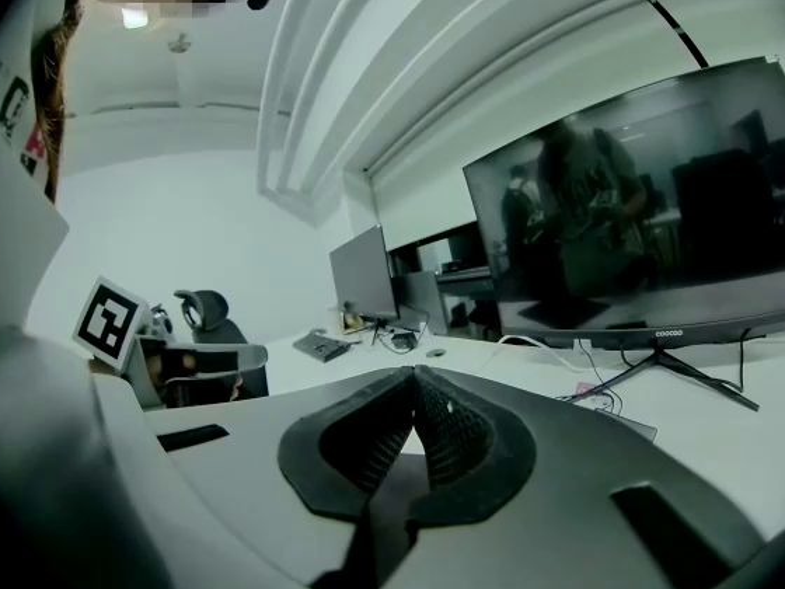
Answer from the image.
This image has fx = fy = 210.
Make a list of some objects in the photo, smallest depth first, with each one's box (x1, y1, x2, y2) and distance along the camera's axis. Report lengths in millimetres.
1. black keyboard: [293, 332, 350, 363], 820 mm
2. black computer monitor: [329, 227, 398, 320], 920 mm

